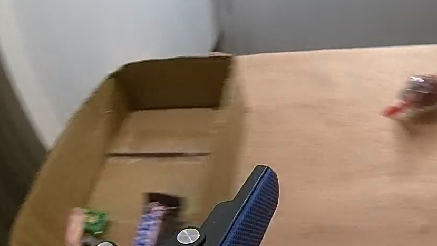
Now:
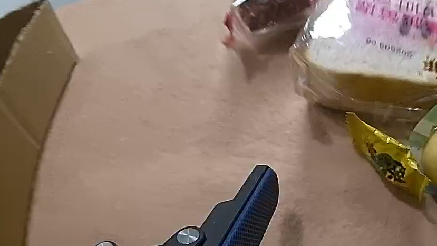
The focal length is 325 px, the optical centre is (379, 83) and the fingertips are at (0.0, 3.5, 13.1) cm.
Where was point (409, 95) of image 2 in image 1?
out of view
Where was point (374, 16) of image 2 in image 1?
out of view
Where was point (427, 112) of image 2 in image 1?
out of view
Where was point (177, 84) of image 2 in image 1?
[358, 138]
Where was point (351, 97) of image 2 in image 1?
out of view
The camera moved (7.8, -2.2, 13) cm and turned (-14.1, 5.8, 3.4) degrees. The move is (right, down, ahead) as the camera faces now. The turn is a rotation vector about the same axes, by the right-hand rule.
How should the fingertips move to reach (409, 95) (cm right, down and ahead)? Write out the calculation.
In image 1: out of view, so can't triangulate
Estimated depth: about 14.7 cm
Right of the camera = (x - centre x) * depth / focal length = (409 - 379) * 14.7 / 325 = 1.4 cm
Down from the camera = (y - centre y) * depth / focal length = (95 - 83) * 14.7 / 325 = 0.5 cm
Offset = (right, down, depth) - fingertips = (1.4, 0.5, 14.7) - (0.0, 3.5, 13.1) = (1.4, -3.0, 1.6) cm
Between the fingers? no
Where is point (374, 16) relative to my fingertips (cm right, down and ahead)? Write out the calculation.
In image 1: out of view, so can't triangulate
Estimated depth: about 16.8 cm
Right of the camera = (x - centre x) * depth / focal length = (374 - 379) * 16.8 / 325 = -0.3 cm
Down from the camera = (y - centre y) * depth / focal length = (16 - 83) * 16.8 / 325 = -3.5 cm
Offset = (right, down, depth) - fingertips = (-0.3, -3.5, 16.8) - (0.0, 3.5, 13.1) = (-0.3, -7.0, 3.7) cm
Between the fingers? no
